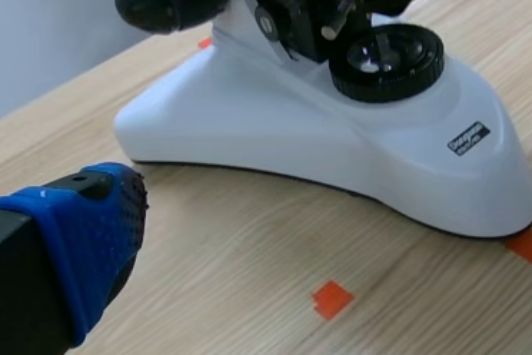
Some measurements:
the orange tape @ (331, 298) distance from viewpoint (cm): 31
